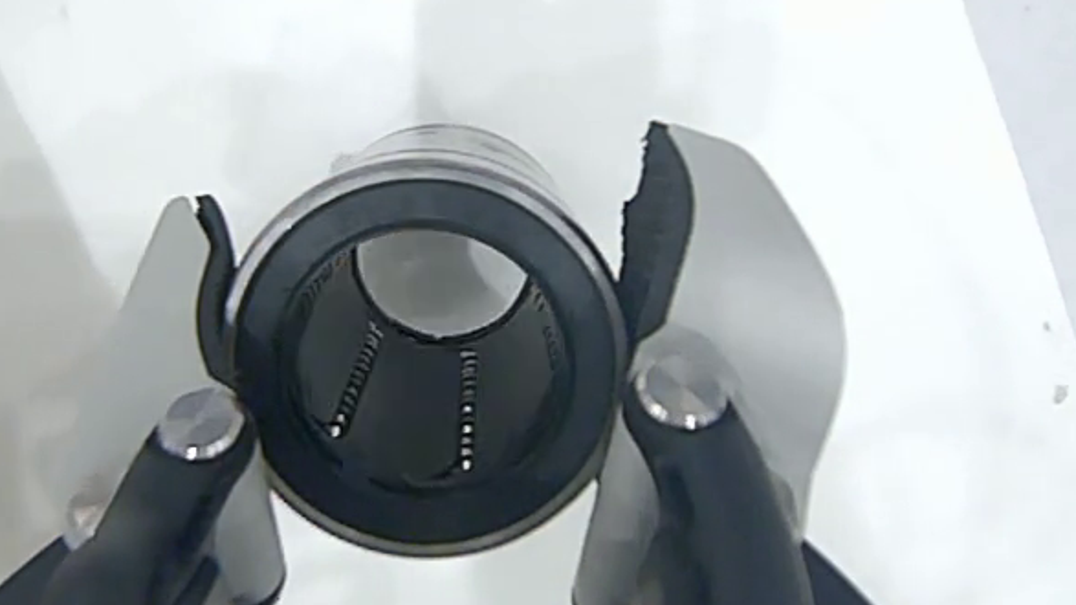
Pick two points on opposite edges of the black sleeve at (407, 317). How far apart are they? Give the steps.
Physical size ≈ 4.8 cm
Edge pixels: (334, 176), (522, 535)
Size in the image = √((522 - 334)² + (535 - 176)²) = 405 px
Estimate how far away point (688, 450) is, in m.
0.082
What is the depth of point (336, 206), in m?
0.103
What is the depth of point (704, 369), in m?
0.086
